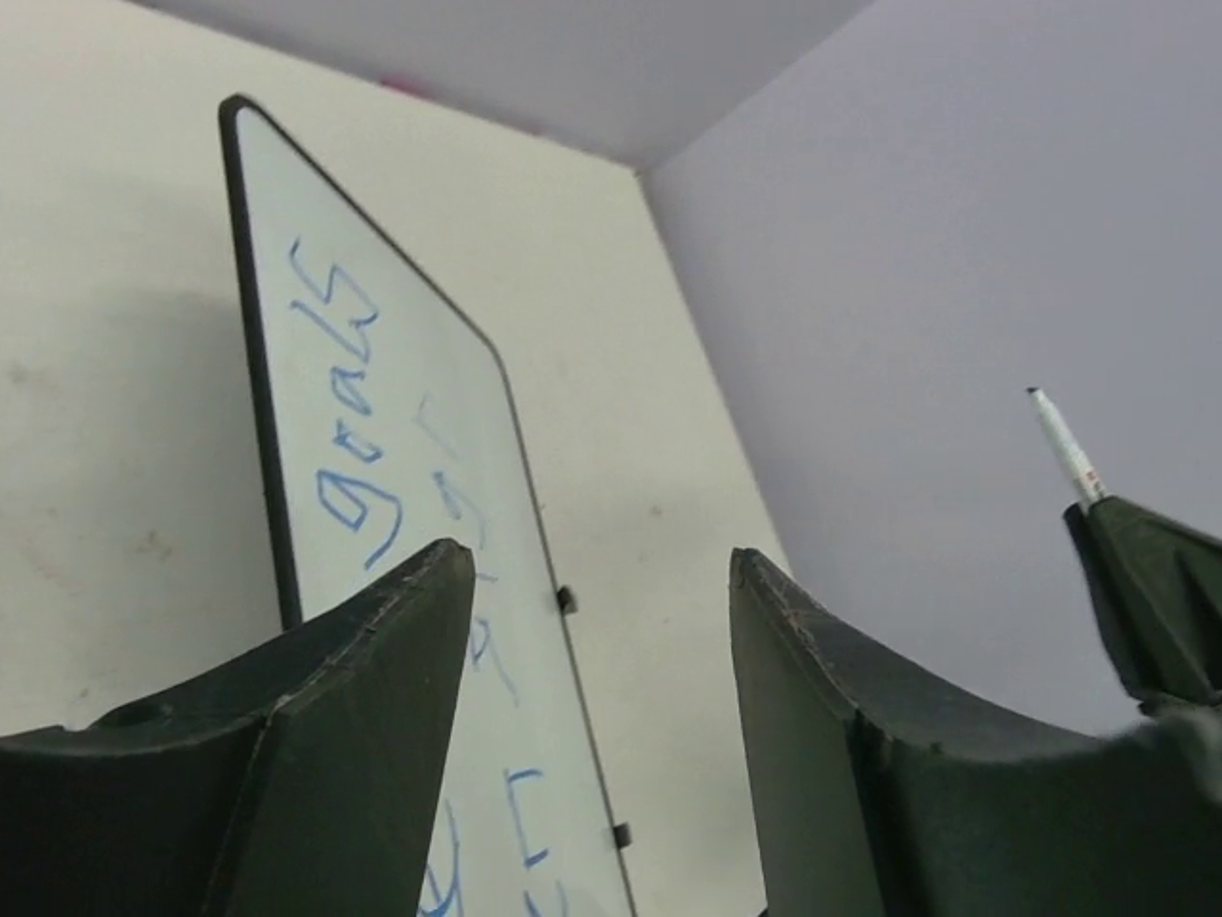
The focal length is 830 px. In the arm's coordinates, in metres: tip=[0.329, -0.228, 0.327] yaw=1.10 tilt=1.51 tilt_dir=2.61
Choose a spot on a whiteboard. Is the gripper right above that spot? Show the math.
Whiteboard: pixel (388, 434)
Spot straight below the gripper: (47, 810)
Offset right in the picture: about 0.048 m
Offset up in the picture: about 0.150 m
Picture right, in the arm's axes = (cos(yaw), sin(yaw)) = (cos(1.10), sin(1.10)) = (0.454, 0.891)
Picture up, in the arm's axes = (-sin(yaw), cos(yaw)) = (-0.891, 0.454)
Move = offset right * picture right + offset up * picture up = 0.048 * (0.454, 0.891) + 0.150 * (-0.891, 0.454) = (-0.112, 0.111) m
Target = tip + move = (0.329, -0.228) + (-0.112, 0.111) = (0.217, -0.117) m
Length of the move = sqrt((-0.112)^2 + 0.111^2) = 0.158 m
Lined up (within 0.02 m)? 0.158 >= 0.02, so no
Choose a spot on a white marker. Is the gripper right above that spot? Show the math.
White marker: pixel (1085, 491)
Spot straight below the gripper: (47, 810)
Offset right in the picture: about 0.225 m
Offset up in the picture: about 0.104 m
Picture right, in the arm's axes = (cos(yaw), sin(yaw)) = (cos(1.10), sin(1.10)) = (0.454, 0.891)
Picture up, in the arm's axes = (-sin(yaw), cos(yaw)) = (-0.891, 0.454)
Move = offset right * picture right + offset up * picture up = 0.225 * (0.454, 0.891) + 0.104 * (-0.891, 0.454) = (0.009, 0.248) m
Target = tip + move = (0.329, -0.228) + (0.009, 0.248) = (0.338, 0.020) m
Length of the move = sqrt(0.009^2 + 0.248^2) = 0.248 m
Lined up (within 0.02 m)? 0.248 >= 0.02, so no
